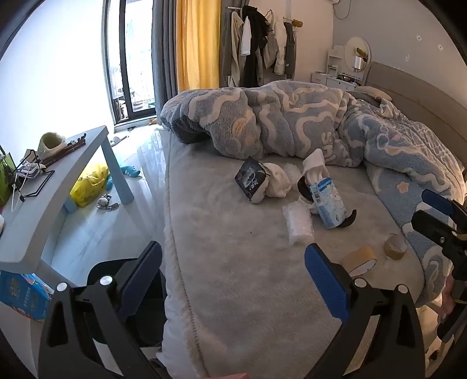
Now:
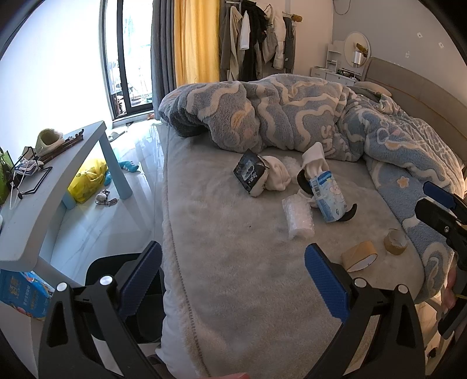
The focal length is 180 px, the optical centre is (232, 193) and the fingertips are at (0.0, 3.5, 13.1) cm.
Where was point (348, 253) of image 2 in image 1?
[348, 258]
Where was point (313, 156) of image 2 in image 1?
[313, 163]
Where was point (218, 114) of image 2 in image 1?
[219, 121]
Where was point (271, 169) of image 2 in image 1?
[272, 176]
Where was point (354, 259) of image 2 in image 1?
[354, 264]
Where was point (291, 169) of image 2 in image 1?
[292, 176]
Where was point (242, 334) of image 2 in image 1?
[242, 338]
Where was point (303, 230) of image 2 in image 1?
[303, 236]
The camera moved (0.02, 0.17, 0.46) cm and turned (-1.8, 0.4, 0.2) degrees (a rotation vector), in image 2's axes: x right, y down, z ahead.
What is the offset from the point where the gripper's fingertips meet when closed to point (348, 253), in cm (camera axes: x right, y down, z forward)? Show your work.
Same point in image 1: (348, 258)
Lens distortion: too large to triangulate
Depth ≈ 17.1 cm
Right of the camera ≈ 13.8 cm
Down from the camera ≈ 7.2 cm
Offset = (right, down, depth) − fingertips = (13.8, 7.2, 17.1) − (0.0, 3.5, 13.1) = (13.8, 3.7, 4.0) cm
Between the fingers? no
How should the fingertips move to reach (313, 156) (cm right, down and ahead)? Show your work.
Same point in image 1: (313, 163)
Lens distortion: small
Without the rotation = (313, 163) rotated by (1.8, -0.4, -0.2) degrees = (312, 157)
Parallax in x = 312 − 313 = -1 px, too small to triangulate
Depth ≈ 31.8 cm
Right of the camera ≈ 15.7 cm
Down from the camera ≈ -7.1 cm
Offset = (right, down, depth) − fingertips = (15.7, -7.1, 31.8) − (0.0, 3.5, 13.1) = (15.7, -10.6, 18.7) cm
Between the fingers? no
